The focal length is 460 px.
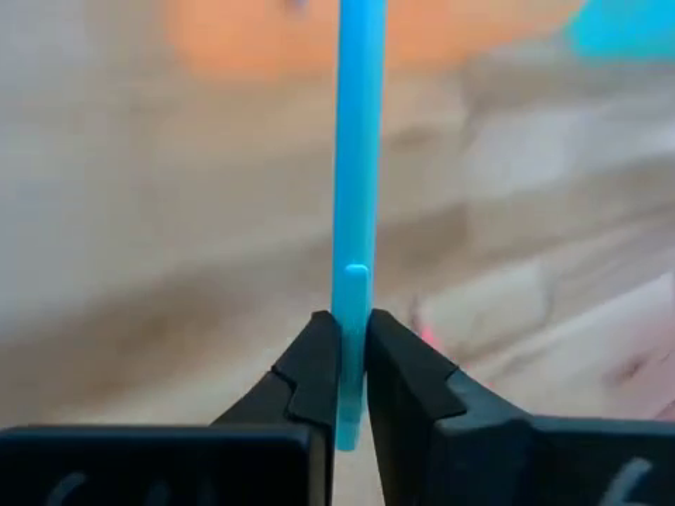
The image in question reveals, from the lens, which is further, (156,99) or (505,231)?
(505,231)

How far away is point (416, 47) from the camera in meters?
0.25

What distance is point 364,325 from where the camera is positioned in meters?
0.10

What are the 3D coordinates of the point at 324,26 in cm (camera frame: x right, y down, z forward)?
(-0.7, -11.1, 22.3)

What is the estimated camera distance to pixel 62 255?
0.529 ft

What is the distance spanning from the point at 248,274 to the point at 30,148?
0.10 metres

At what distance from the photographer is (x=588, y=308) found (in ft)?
1.01

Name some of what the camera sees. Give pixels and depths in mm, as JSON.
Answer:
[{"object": "thin light-blue stick", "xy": [356, 141], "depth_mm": 92}]

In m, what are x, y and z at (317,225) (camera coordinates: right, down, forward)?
(-0.010, -0.013, 0.214)

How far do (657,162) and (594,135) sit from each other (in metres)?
0.08

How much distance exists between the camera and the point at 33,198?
0.16 meters

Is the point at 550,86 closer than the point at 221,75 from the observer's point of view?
No

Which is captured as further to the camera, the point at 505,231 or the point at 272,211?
the point at 505,231

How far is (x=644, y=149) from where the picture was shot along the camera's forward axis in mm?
356

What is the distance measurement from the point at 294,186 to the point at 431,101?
0.324 feet

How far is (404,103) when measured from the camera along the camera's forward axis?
0.804 feet

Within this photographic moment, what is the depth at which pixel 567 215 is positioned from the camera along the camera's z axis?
1.000ft

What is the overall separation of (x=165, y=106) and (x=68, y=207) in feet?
0.18
